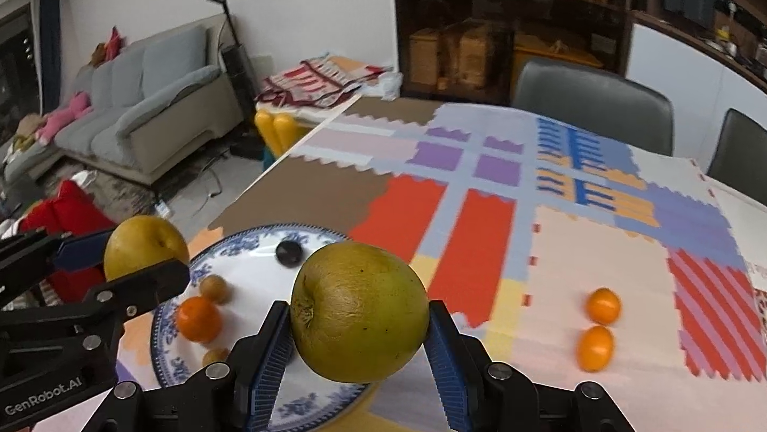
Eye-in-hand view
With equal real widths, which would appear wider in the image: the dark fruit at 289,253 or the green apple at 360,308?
The green apple.

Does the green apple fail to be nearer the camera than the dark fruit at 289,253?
No.

